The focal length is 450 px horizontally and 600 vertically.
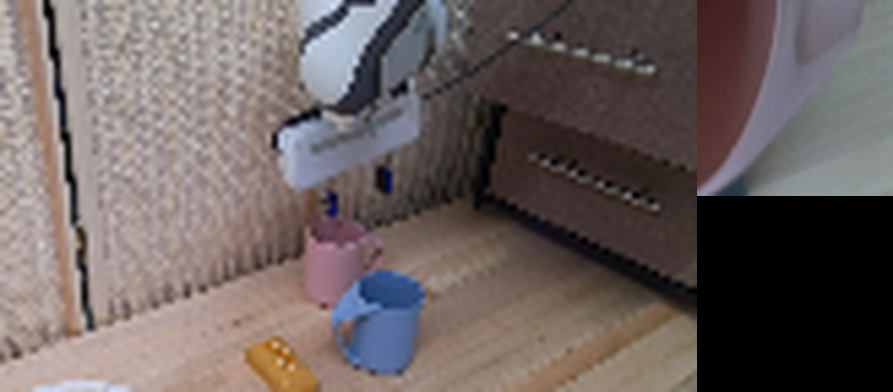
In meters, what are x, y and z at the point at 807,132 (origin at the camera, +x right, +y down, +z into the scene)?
(0.007, 0.014, 0.244)

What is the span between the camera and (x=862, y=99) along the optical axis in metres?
0.241

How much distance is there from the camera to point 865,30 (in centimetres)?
21.9

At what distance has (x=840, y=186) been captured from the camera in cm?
27.0

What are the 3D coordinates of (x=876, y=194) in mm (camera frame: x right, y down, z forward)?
(51, 45, 280)

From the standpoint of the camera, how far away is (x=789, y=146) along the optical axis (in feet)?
0.810

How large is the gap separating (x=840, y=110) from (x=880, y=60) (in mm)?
30

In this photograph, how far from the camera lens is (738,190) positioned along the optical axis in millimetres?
220

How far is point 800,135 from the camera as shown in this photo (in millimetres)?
245

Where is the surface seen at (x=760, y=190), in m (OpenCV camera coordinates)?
(-0.019, 0.039, 0.258)

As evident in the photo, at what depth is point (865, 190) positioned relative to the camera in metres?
0.277

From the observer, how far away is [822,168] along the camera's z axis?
26.0 cm

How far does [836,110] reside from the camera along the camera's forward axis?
24.1 cm
